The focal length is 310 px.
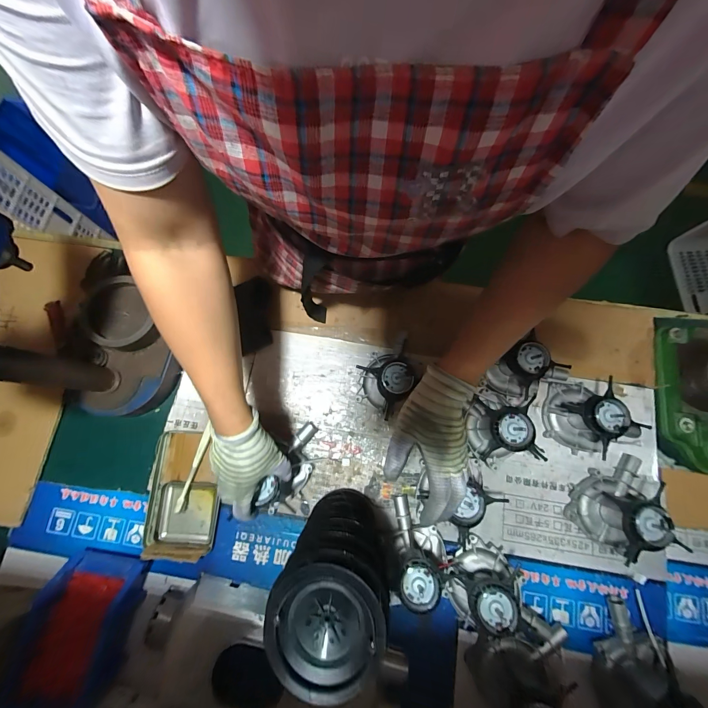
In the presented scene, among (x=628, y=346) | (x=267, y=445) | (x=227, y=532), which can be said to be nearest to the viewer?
(x=267, y=445)

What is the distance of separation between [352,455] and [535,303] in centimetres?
38.3

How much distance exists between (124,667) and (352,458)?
0.465 meters

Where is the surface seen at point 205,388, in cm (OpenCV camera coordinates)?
(-16.4, 3.8, 33.7)

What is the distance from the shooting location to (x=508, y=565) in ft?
1.596

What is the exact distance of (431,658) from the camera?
18.73 inches

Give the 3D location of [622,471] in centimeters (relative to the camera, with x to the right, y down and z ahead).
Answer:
(46.2, 20.3, 52.8)

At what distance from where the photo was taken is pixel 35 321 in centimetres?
58.1

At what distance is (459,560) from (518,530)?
116 millimetres

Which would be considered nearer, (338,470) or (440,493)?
(440,493)

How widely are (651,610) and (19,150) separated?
238.4 cm

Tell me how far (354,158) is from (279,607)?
1.125 feet

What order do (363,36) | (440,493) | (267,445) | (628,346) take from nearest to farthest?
(363,36)
(440,493)
(267,445)
(628,346)

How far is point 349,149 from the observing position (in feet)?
0.578

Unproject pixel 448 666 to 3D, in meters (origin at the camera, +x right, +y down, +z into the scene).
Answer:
(0.149, 0.490, 0.480)

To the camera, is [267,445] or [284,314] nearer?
[267,445]

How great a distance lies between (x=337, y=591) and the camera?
26.6cm

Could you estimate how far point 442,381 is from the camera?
0.343 meters

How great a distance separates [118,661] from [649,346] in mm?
1057

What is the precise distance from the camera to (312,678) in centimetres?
24.8

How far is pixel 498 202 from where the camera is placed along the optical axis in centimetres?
21.0

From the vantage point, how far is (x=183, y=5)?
125mm

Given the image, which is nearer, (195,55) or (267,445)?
(195,55)
